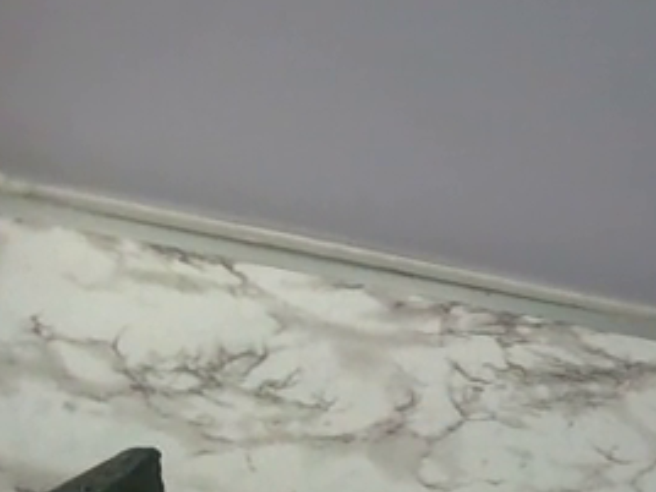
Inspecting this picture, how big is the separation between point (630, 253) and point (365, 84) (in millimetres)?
239

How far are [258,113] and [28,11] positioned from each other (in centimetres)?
14.5

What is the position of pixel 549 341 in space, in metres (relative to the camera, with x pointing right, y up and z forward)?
(0.163, -0.070, 0.695)

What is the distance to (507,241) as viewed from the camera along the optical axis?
71.1 centimetres

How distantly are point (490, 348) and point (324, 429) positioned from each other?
139 mm

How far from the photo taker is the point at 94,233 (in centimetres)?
70.6

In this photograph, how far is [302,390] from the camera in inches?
25.26

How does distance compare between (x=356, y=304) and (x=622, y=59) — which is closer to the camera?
(x=622, y=59)

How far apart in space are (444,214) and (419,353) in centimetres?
10.4

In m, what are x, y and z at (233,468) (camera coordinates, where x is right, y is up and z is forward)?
(-0.057, -0.137, 0.600)

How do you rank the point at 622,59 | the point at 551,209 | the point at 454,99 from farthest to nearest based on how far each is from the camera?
1. the point at 551,209
2. the point at 454,99
3. the point at 622,59

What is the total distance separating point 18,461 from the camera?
0.588 m

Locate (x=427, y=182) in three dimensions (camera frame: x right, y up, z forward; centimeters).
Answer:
(7.0, 4.4, 68.1)

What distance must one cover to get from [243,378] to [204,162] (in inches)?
6.15

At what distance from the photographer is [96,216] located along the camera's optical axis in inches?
28.27

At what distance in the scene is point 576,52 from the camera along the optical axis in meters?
0.581

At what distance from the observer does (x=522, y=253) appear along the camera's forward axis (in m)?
0.720

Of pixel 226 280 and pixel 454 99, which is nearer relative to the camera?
pixel 454 99

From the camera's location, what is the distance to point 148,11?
2.016 ft

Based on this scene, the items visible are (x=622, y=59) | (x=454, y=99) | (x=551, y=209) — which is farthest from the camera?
(x=551, y=209)

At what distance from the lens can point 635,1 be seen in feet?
1.802

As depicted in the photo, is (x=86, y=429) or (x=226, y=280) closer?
(x=86, y=429)

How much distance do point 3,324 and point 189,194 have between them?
156mm
